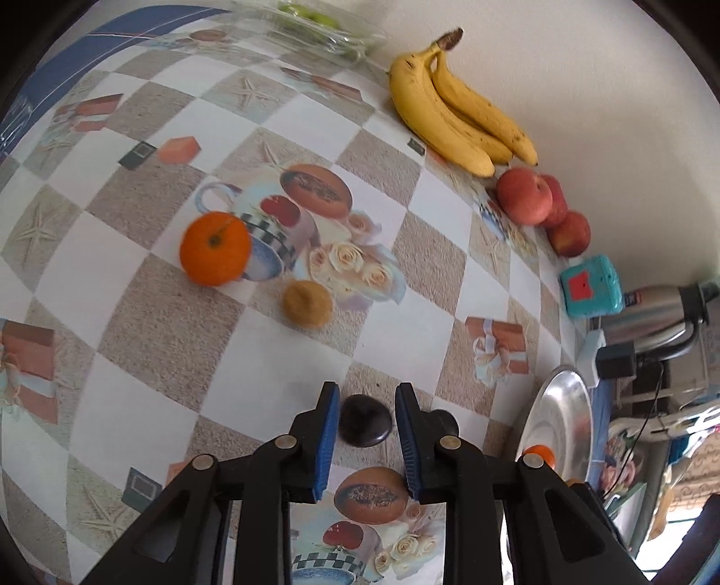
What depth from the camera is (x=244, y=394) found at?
0.410 feet

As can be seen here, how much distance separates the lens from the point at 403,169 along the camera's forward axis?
0.21 m

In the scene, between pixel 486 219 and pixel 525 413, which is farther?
pixel 486 219

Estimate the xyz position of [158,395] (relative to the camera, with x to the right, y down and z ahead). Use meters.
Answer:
(-0.100, 0.038, 0.103)

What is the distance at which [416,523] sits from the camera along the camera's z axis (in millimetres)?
150

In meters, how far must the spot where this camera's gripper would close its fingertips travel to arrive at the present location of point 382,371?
0.04

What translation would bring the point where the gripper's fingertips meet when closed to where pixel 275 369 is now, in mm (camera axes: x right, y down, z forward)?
(-46, -8, 5)

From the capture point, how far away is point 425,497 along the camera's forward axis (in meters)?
0.06

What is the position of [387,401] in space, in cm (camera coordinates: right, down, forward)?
(1.4, 5.1, 16.2)

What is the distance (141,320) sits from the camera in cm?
10.6

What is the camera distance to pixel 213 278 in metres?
0.11

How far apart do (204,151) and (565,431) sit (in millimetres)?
468

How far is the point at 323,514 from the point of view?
0.13 m

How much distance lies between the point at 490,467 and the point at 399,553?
13.8 cm

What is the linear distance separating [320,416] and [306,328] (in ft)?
0.22

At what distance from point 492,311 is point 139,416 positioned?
0.872 ft

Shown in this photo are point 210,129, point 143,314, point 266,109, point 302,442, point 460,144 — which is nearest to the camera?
point 302,442

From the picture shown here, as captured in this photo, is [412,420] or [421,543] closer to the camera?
[412,420]

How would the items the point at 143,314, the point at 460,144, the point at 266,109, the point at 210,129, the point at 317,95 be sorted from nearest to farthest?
the point at 143,314 → the point at 210,129 → the point at 266,109 → the point at 317,95 → the point at 460,144

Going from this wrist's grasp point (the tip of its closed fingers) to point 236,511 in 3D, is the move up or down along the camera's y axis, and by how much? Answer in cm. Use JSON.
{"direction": "down", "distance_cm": 5.9}

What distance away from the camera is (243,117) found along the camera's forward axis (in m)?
0.15

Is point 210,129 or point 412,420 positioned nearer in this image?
point 412,420

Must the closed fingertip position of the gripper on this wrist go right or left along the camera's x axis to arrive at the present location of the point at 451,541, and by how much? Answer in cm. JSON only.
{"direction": "right", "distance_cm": 2.0}

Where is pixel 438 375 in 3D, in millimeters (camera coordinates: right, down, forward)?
(51, 41, 184)

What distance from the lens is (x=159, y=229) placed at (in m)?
0.12

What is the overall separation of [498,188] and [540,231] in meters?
0.13

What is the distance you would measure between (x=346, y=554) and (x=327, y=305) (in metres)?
0.15
